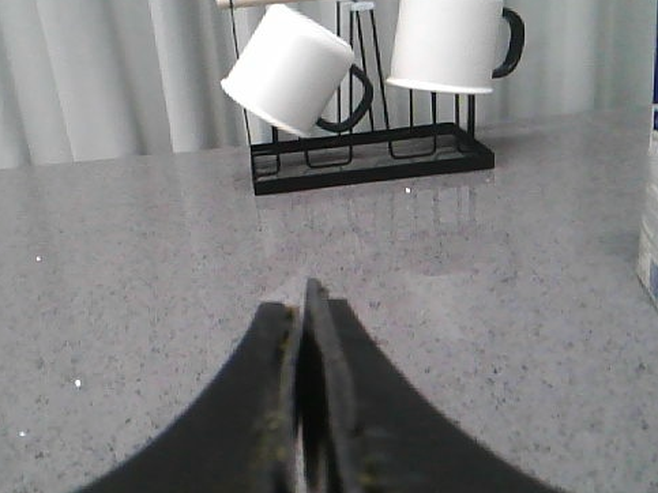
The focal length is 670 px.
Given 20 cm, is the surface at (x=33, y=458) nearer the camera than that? Nope.
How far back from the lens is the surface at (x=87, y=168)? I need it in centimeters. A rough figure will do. About 75 cm.
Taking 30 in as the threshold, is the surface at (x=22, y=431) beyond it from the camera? Nope.
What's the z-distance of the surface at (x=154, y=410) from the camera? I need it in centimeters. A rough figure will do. Somewhere near 34 cm.
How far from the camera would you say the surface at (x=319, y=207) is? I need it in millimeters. The camera is 581 mm from the surface at (x=319, y=207).
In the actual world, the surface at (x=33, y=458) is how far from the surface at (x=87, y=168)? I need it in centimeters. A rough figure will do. Close to 49 cm.
